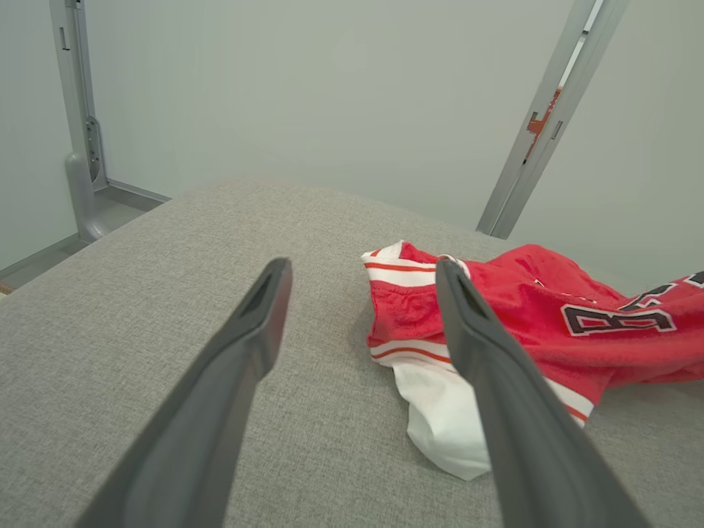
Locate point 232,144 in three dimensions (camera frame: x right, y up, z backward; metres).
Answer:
(-0.280, 0.283, -0.832)

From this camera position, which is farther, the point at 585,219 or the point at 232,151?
the point at 232,151

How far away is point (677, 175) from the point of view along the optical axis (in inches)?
25.32

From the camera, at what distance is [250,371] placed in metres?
0.077

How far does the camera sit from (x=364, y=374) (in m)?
0.244

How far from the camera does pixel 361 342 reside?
0.265 meters

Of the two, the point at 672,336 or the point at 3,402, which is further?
the point at 672,336

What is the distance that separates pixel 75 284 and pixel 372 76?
0.621 metres

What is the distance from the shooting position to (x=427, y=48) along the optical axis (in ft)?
2.108

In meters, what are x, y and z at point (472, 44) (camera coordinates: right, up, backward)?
(0.216, 0.394, -0.623)

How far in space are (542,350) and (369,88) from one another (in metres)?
0.632

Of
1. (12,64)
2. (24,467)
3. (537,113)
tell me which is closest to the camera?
(24,467)

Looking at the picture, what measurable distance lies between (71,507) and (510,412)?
0.207 m

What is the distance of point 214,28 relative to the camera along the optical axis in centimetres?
71.2

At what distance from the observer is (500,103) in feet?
2.166

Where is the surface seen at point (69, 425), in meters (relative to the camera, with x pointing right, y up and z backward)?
(-0.152, -0.087, -0.189)

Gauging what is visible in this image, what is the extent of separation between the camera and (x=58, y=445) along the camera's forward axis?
18.2cm

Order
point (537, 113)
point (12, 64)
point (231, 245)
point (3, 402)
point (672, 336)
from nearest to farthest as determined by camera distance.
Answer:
point (3, 402)
point (672, 336)
point (231, 245)
point (12, 64)
point (537, 113)

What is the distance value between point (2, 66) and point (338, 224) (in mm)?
572

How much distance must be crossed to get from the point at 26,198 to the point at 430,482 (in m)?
0.779

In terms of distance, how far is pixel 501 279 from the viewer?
0.873 feet

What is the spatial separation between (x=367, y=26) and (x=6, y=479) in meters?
0.756
